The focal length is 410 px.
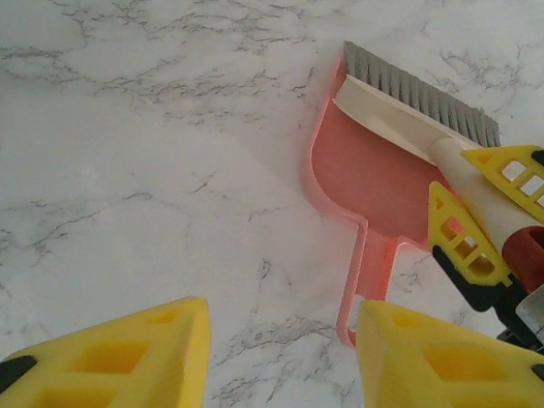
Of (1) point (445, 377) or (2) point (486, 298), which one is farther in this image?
(2) point (486, 298)

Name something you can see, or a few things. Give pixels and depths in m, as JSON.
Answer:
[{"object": "dustpan", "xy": [360, 169], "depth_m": 0.311}, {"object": "brush", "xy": [398, 123], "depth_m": 0.279}]

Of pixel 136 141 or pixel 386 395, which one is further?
pixel 136 141

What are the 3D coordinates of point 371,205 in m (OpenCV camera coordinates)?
(0.076, 0.001, 0.309)

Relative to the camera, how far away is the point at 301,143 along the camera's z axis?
0.997ft

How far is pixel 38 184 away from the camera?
0.830 feet

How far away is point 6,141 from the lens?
0.25 m

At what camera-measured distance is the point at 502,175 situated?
7.63 inches

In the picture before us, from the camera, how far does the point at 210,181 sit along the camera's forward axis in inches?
11.07

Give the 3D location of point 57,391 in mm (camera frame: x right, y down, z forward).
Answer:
(-31, 27, 60)

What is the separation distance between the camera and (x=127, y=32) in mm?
283

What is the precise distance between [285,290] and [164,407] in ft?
0.72

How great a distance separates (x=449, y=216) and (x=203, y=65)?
198 millimetres

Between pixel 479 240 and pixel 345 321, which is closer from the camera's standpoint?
pixel 479 240

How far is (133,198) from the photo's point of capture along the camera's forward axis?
0.27 metres

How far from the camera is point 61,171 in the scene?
10.14 inches

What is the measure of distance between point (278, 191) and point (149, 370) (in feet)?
0.76

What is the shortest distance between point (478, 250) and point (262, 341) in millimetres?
150
